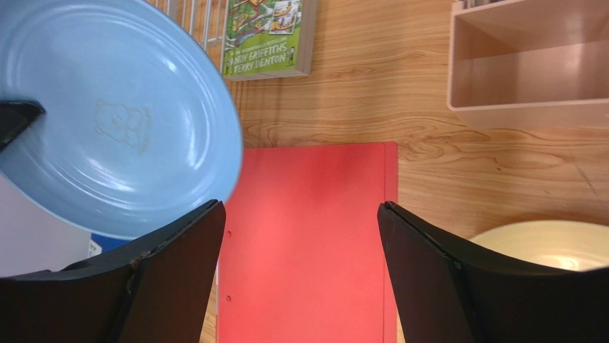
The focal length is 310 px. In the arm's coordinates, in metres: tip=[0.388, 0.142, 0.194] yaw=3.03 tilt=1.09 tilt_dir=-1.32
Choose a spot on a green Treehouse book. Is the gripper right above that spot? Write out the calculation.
Green Treehouse book: at (269, 36)
Going straight down, the gripper lands at: (406, 201)
Gap right in the picture ≈ -0.145 m
Gap up in the picture ≈ 0.198 m
Picture right, in the arm's axes = (cos(yaw), sin(yaw)) = (cos(3.03), sin(3.03)) = (-0.994, 0.111)
Picture up, in the arm's axes = (-sin(yaw), cos(yaw)) = (-0.111, -0.994)
Move = gap right · picture right + gap up · picture up = -0.145 · (-0.994, 0.111) + 0.198 · (-0.111, -0.994) = (0.122, -0.213) m
Target = tip + move = (0.388, 0.142) + (0.122, -0.213) = (0.510, -0.071) m
Distance to move = √(0.122² + (-0.213)²) = 0.245 m
Lined up (within 0.02 m)? 0.245 ≥ 0.02, so no
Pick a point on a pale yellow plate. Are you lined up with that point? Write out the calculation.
Pale yellow plate: at (563, 244)
Going straight down, the gripper lands at: (406, 201)
Gap right in the picture ≈ 0.113 m
Gap up in the picture ≈ -0.032 m
Picture right, in the arm's axes = (cos(yaw), sin(yaw)) = (cos(3.03), sin(3.03)) = (-0.994, 0.111)
Picture up, in the arm's axes = (-sin(yaw), cos(yaw)) = (-0.111, -0.994)
Move = gap right · picture right + gap up · picture up = 0.113 · (-0.994, 0.111) + (-0.032) · (-0.111, -0.994) = (-0.109, 0.044) m
Target = tip + move = (0.388, 0.142) + (-0.109, 0.044) = (0.279, 0.186) m
Distance to move = √((-0.109)² + 0.044²) = 0.118 m
Lined up (within 0.02 m)? 0.118 ≥ 0.02, so no
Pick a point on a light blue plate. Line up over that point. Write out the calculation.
Light blue plate: at (127, 156)
Going straight down, the gripper lands at: (406, 201)
Gap right in the picture ≈ -0.169 m
Gap up in the picture ≈ 0.038 m
Picture right, in the arm's axes = (cos(yaw), sin(yaw)) = (cos(3.03), sin(3.03)) = (-0.994, 0.111)
Picture up, in the arm's axes = (-sin(yaw), cos(yaw)) = (-0.111, -0.994)
Move = gap right · picture right + gap up · picture up = -0.169 · (-0.994, 0.111) + 0.038 · (-0.111, -0.994) = (0.164, -0.057) m
Target = tip + move = (0.388, 0.142) + (0.164, -0.057) = (0.552, 0.085) m
Distance to move = √(0.164² + (-0.057)²) = 0.174 m
Lined up before the move (within 0.02 m)? 0.174 ≥ 0.02, so no
